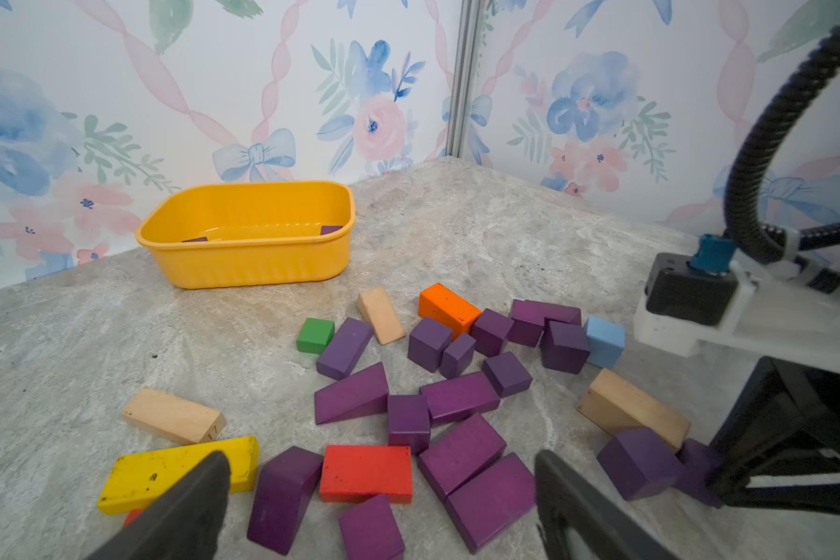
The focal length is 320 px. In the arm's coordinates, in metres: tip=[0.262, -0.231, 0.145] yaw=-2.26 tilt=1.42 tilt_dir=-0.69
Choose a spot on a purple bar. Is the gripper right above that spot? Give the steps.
Purple bar: pixel (497, 498)
Going straight down, the gripper lands: below the image
Error right in the image ≈ 0.071 m
Error up in the image ≈ 0.039 m
Image right, in the arm's axes = (cos(yaw), sin(yaw)) = (cos(-2.26), sin(-2.26)) = (-0.636, -0.772)
Image up, in the arm's axes = (-sin(yaw), cos(yaw)) = (0.772, -0.636)
Move = error right · image right + error up · image up = 0.071 · (-0.636, -0.772) + 0.039 · (0.772, -0.636) = (-0.015, -0.080) m
New position = tip + move = (0.262, -0.231) + (-0.015, -0.080) = (0.247, -0.311) m
Length of the move = √((-0.015)² + (-0.080)²) = 0.081 m
Lined up (within 0.02 m)? 0.081 ≥ 0.02, so no
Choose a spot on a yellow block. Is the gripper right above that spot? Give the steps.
Yellow block: pixel (143, 476)
Going straight down, the gripper lands: below the image
Error right in the image ≈ -0.157 m
Error up in the image ≈ 0.051 m
Image right, in the arm's axes = (cos(yaw), sin(yaw)) = (cos(-2.26), sin(-2.26)) = (-0.636, -0.772)
Image up, in the arm's axes = (-sin(yaw), cos(yaw)) = (0.772, -0.636)
Move = error right · image right + error up · image up = -0.157 · (-0.636, -0.772) + 0.051 · (0.772, -0.636) = (0.139, 0.089) m
New position = tip + move = (0.262, -0.231) + (0.139, 0.089) = (0.401, -0.142) m
Length of the move = √(0.139² + 0.089²) = 0.165 m
Lined up (within 0.02 m)? 0.165 ≥ 0.02, so no
